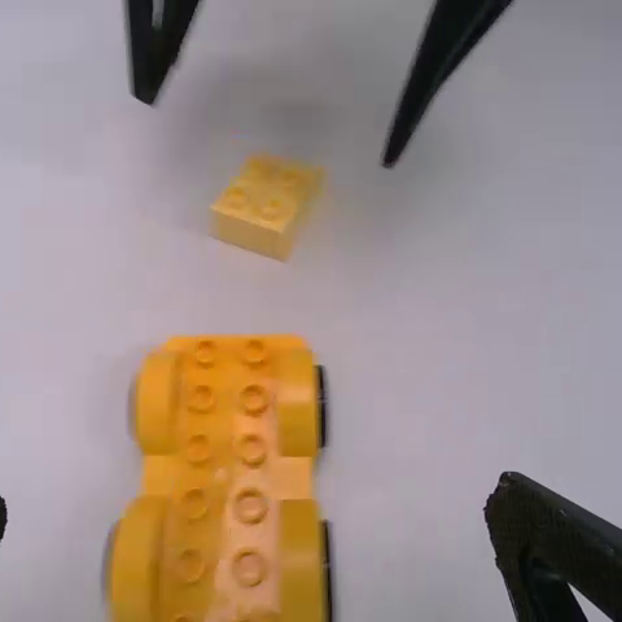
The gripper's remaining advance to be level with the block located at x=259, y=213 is 12.7 centimetres.
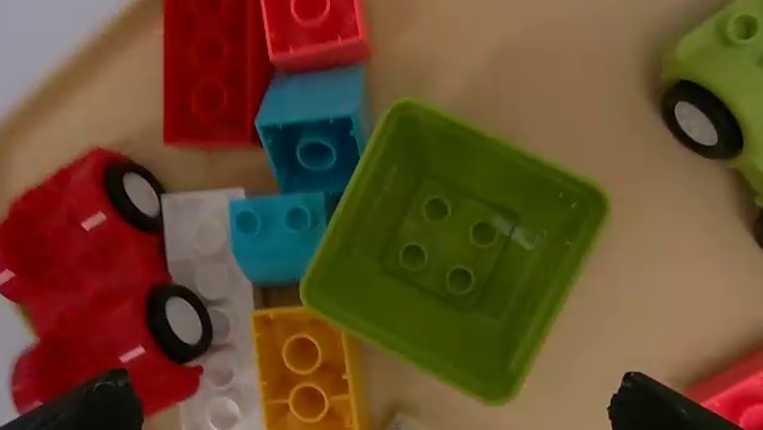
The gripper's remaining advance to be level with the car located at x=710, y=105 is 7.3 centimetres.
